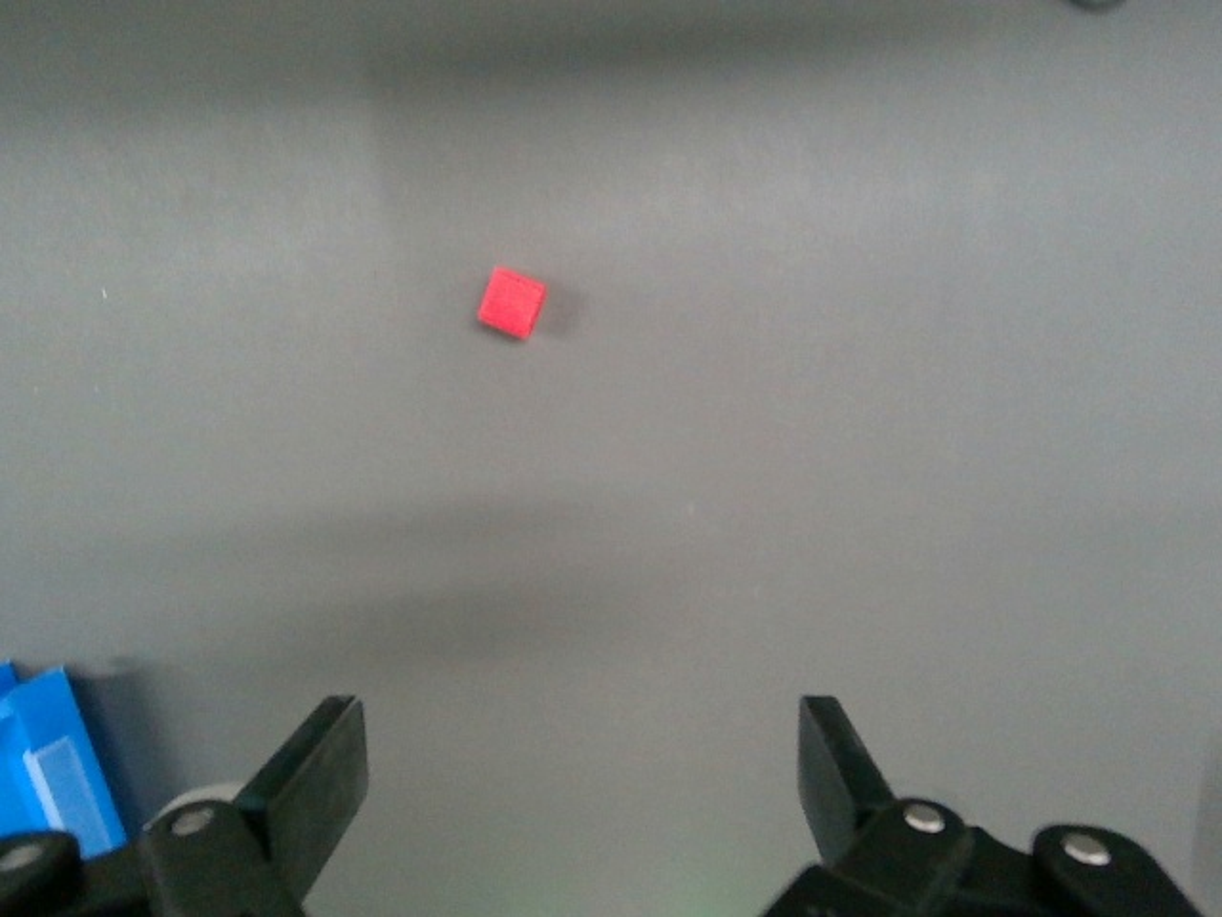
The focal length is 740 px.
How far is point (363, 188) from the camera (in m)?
0.512
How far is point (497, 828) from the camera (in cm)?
62.8
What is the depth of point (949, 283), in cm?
53.1
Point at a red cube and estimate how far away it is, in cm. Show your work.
Location: (512, 304)
Edge pixels: (483, 292), (538, 314)
Size in pixels = √((538 − 483)² + (314 − 292)²) = 59 px
True size ≈ 4.0 cm
Depth = focal length × true size ÷ size in pixels = 740 × 4.0 ÷ 59 = 50.2 cm
